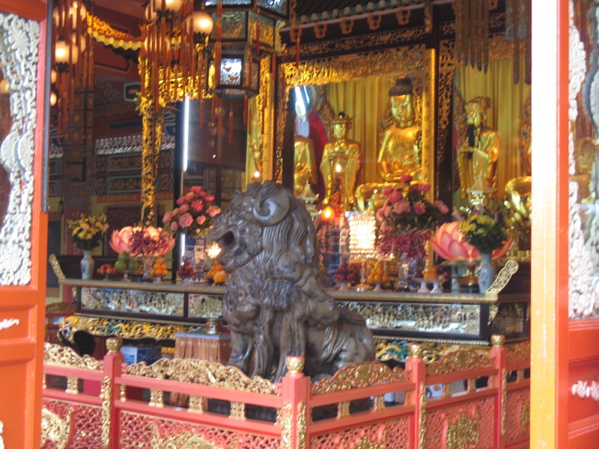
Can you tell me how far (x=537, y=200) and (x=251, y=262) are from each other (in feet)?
4.76

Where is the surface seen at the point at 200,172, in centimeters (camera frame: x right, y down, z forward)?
(-93, -49, 762)

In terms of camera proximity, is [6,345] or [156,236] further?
[156,236]

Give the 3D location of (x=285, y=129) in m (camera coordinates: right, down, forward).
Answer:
(-0.12, -0.79, 6.81)

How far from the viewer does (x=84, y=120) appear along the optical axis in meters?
9.41

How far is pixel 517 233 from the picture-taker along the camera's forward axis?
5.44 metres

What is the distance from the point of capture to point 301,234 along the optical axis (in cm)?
295

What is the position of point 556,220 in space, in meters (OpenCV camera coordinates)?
(0.52, -0.01, 1.65)

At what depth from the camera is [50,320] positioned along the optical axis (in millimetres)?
5918

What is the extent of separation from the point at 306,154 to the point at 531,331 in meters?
5.28

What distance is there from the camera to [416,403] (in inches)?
109

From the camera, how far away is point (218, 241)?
304cm

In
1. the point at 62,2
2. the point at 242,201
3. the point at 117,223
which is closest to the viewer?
the point at 242,201

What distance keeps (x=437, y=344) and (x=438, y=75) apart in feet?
9.23

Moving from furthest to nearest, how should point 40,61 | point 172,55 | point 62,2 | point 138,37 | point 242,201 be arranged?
1. point 138,37
2. point 172,55
3. point 62,2
4. point 242,201
5. point 40,61

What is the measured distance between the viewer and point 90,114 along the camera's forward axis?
30.8 feet

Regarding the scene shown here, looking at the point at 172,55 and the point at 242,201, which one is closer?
the point at 242,201

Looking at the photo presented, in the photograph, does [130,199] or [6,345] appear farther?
[130,199]

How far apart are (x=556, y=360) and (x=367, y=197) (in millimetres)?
4847

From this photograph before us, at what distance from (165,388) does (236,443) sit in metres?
0.38

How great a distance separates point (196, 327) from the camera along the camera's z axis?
4.87 metres

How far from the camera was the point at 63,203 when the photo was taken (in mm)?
9617

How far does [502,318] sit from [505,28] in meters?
2.77
